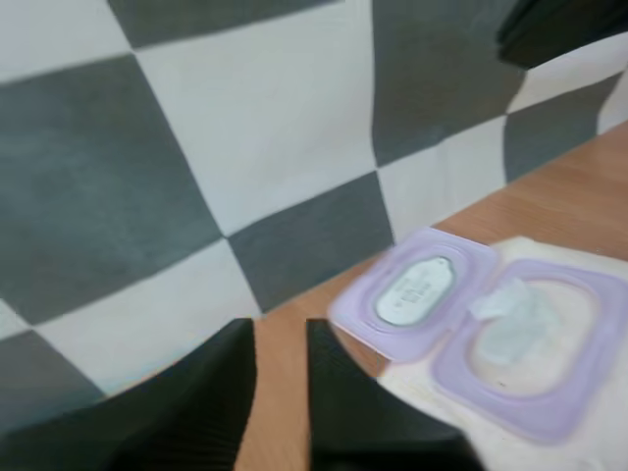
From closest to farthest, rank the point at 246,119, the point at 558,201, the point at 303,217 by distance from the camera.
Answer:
the point at 246,119 < the point at 303,217 < the point at 558,201

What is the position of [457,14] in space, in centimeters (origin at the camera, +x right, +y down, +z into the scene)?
(10.5, -16.9, 29.0)

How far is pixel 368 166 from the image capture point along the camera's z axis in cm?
35.2

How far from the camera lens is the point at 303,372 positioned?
300 mm

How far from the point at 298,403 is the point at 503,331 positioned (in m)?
0.158

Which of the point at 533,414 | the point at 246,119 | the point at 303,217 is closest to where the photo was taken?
the point at 533,414

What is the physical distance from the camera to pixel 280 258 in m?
0.351

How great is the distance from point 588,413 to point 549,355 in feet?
0.091

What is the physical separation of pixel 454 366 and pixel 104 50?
0.875 feet

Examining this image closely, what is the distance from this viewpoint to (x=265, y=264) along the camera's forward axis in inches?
13.63

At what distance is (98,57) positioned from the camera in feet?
0.742

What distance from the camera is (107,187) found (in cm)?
26.6

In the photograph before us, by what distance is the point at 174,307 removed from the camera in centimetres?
32.3

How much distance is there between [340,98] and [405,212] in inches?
5.64

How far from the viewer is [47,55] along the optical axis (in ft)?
0.713

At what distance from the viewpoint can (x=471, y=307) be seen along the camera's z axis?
21.7 cm

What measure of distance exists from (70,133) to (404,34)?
0.241 metres

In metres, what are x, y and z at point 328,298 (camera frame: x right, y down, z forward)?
(0.007, 0.060, 0.361)

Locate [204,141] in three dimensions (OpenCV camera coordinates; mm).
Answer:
(-86, -69, 281)

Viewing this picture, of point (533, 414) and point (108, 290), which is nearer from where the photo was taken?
point (533, 414)

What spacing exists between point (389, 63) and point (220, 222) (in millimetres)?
183

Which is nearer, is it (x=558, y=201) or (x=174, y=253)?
(x=174, y=253)

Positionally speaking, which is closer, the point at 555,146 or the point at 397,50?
the point at 397,50
